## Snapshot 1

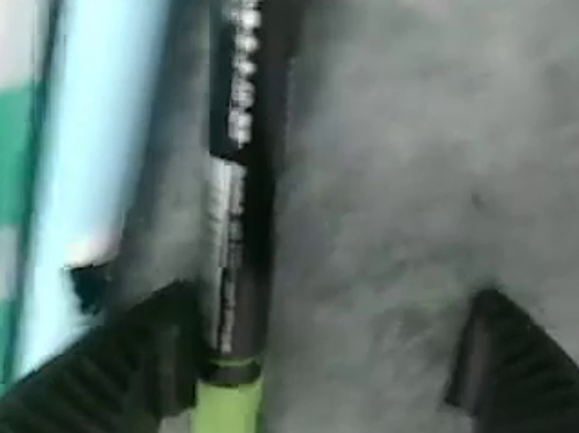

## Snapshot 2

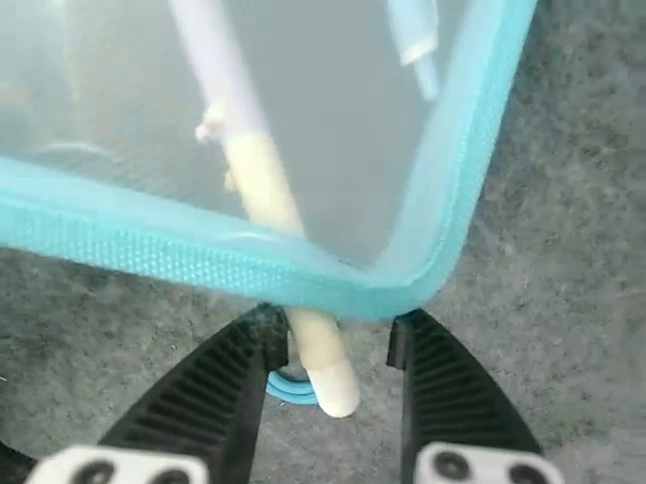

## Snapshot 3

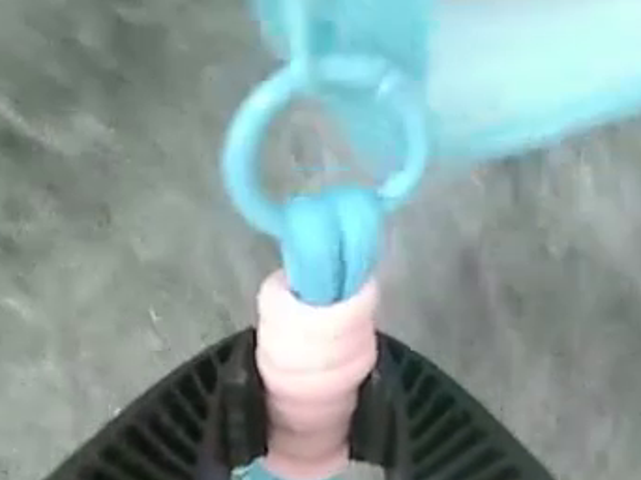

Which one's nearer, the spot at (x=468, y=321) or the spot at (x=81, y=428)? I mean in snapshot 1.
spot at (x=81, y=428)
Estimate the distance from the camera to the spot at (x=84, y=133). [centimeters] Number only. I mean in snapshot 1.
9.3
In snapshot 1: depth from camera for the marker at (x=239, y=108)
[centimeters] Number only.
9.5
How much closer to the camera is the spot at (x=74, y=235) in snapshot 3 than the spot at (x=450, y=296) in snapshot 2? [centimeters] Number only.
3.6
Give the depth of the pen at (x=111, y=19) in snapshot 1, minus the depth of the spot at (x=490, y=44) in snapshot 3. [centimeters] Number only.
-7.5
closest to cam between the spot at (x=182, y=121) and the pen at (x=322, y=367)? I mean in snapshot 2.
pen at (x=322, y=367)
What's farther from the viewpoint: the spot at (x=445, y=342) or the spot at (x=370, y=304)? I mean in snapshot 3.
spot at (x=445, y=342)
